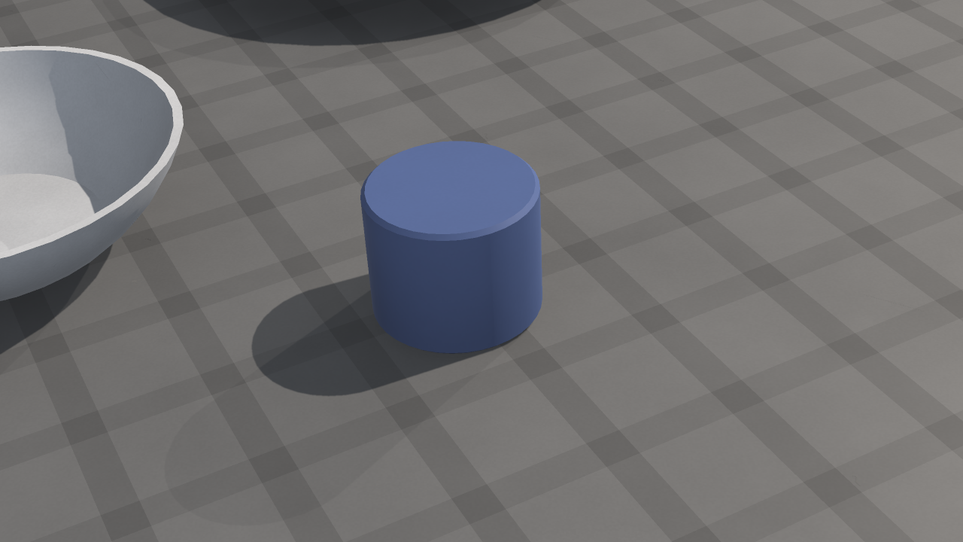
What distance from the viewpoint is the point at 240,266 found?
42.4cm

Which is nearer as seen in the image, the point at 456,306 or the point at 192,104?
the point at 456,306

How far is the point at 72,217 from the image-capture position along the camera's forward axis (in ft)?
1.45

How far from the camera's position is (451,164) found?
390 mm

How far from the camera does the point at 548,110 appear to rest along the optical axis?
49.2 centimetres

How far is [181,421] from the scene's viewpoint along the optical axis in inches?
14.51

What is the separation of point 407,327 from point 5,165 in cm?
16.8

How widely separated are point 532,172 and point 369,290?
0.207 ft

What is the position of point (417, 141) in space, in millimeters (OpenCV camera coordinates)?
(-22, -44, 479)

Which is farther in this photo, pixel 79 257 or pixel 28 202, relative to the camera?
pixel 28 202

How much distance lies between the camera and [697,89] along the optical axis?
499 millimetres

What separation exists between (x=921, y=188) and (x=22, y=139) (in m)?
0.29

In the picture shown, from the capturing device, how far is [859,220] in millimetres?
430

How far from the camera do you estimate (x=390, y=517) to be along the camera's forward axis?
13.29 inches

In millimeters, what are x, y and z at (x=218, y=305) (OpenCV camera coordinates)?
(-77, 10, 409)

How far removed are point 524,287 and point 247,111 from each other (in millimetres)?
164

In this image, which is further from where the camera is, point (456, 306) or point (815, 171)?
point (815, 171)
